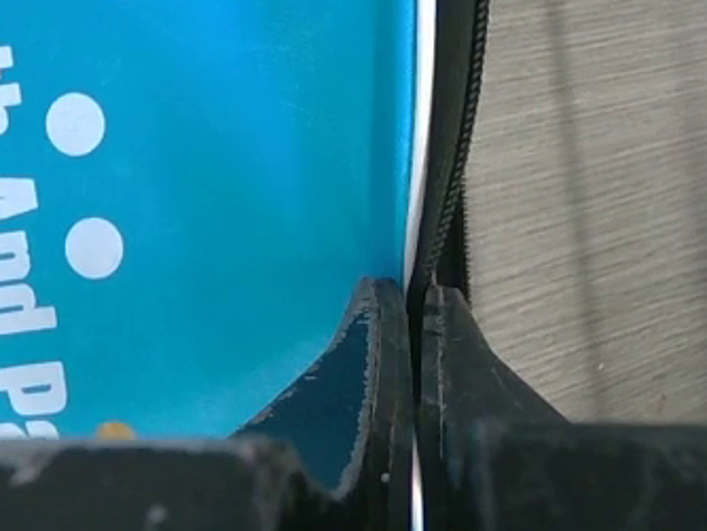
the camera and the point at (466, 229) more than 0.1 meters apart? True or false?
True.
